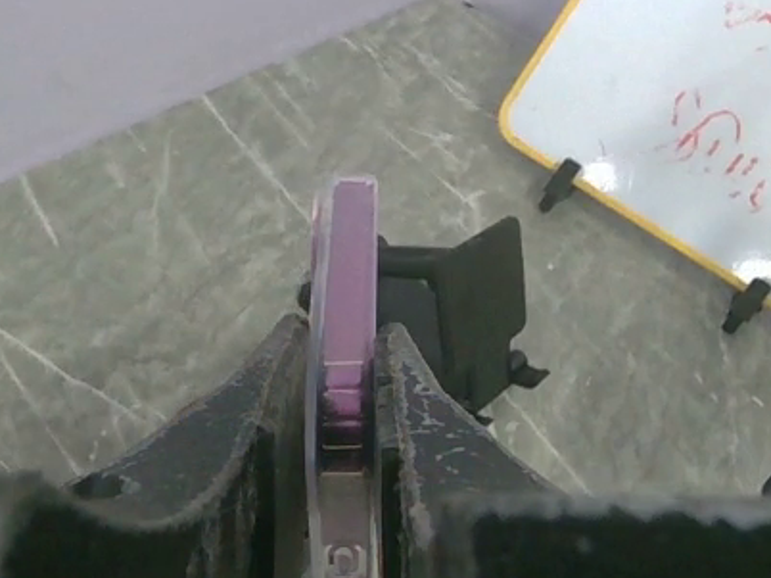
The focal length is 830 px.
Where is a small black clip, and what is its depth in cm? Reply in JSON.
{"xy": [747, 300], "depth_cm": 54.5}
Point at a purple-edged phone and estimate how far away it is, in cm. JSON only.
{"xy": [340, 477], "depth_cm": 13.0}
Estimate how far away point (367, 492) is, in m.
0.132
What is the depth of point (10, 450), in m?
0.373
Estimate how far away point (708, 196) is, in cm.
56.8
